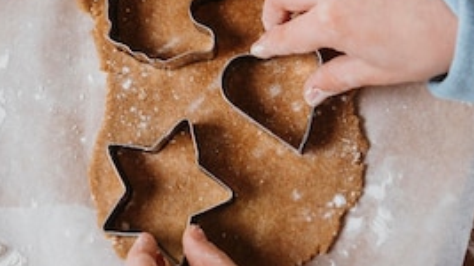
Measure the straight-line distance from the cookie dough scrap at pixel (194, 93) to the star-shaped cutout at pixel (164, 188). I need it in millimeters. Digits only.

55

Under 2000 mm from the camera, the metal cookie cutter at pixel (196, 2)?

yes

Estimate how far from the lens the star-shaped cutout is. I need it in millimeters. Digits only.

799

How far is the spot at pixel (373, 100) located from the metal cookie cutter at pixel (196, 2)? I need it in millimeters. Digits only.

111

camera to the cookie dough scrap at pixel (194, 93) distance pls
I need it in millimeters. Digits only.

812

